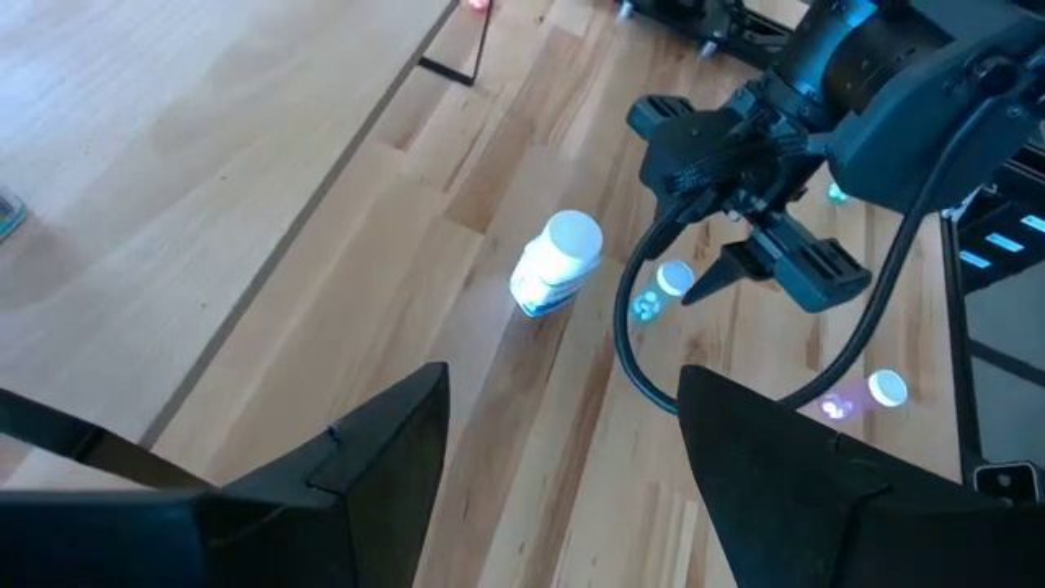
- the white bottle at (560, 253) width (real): 48 mm.
